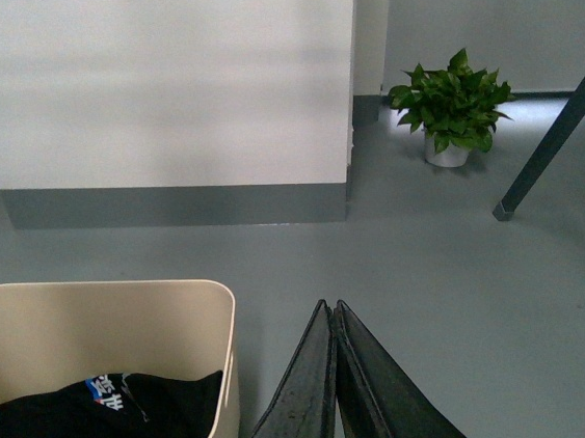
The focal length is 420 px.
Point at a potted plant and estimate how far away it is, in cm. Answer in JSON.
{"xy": [454, 101], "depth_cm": 132.9}
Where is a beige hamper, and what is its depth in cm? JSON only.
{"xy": [27, 337], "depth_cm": 58.9}
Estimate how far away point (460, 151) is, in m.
1.387
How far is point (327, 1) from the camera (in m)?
0.852
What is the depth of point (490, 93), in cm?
135.8
